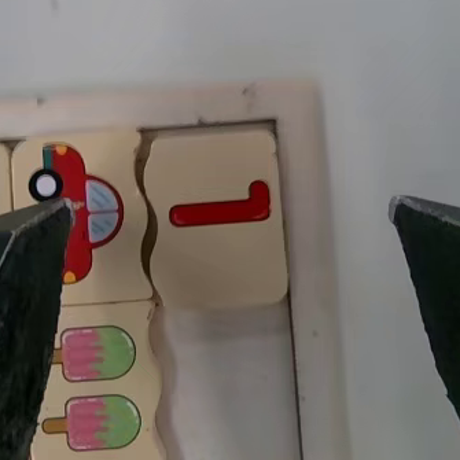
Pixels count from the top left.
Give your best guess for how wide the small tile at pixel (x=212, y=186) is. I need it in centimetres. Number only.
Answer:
2.5
